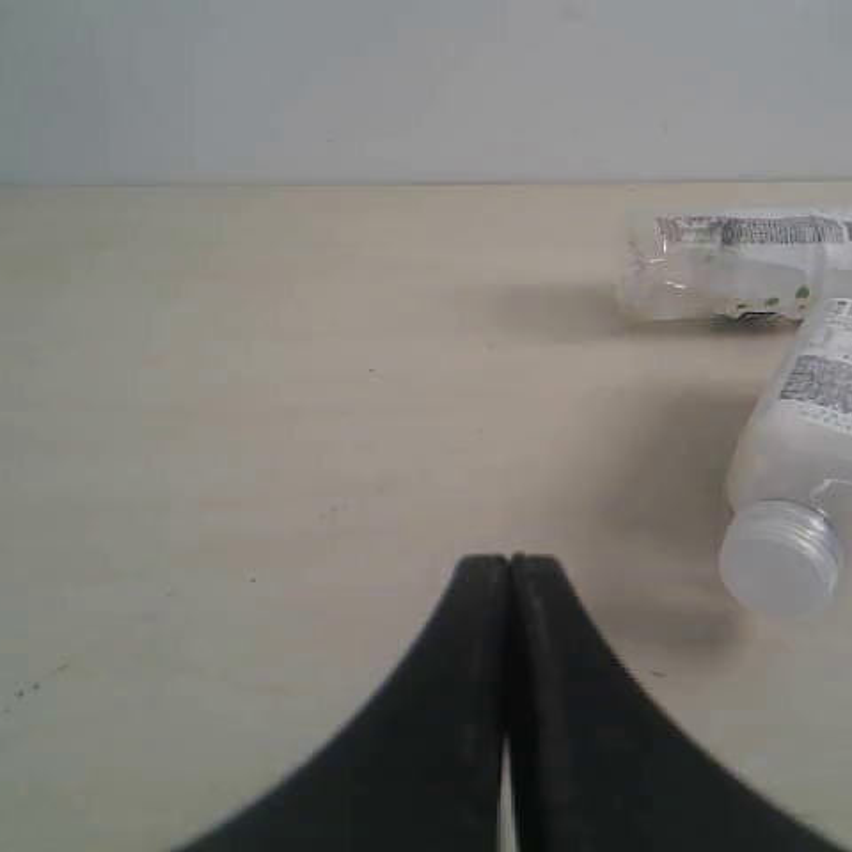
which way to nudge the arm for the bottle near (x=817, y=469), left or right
right
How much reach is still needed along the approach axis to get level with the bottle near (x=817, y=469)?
20 cm
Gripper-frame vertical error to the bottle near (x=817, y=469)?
down 7 cm
